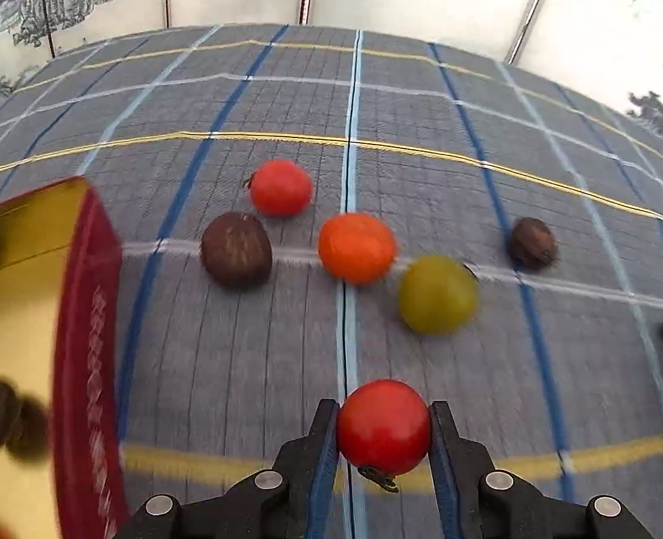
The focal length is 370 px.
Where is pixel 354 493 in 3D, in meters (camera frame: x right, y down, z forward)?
(0.007, 0.087, 0.124)

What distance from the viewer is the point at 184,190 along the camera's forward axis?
0.22 m

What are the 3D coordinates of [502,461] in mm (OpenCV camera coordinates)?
(74, 84, 132)

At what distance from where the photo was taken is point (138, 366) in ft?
0.49

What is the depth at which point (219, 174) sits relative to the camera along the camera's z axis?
22.9 centimetres

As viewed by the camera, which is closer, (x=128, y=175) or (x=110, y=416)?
(x=110, y=416)

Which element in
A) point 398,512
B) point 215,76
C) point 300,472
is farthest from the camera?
point 215,76

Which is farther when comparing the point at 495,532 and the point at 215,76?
the point at 215,76

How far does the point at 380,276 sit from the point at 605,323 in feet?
0.50

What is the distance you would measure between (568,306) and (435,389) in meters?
0.11

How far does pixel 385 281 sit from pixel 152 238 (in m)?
0.13

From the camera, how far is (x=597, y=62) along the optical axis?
0.61 meters

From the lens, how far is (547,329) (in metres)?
0.18

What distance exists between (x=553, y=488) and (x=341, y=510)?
100 millimetres

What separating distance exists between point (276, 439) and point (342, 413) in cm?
4.9

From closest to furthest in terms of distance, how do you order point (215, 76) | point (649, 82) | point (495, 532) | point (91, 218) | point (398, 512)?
1. point (495, 532)
2. point (398, 512)
3. point (91, 218)
4. point (215, 76)
5. point (649, 82)

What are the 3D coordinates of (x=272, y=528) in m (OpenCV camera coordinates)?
(-0.014, 0.051, 0.060)

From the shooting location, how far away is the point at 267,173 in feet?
0.63

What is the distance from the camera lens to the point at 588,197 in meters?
0.26

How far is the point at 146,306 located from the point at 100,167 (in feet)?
0.47

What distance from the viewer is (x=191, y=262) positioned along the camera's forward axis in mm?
185

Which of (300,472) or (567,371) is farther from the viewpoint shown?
(567,371)

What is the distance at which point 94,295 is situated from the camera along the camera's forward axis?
5.51 inches
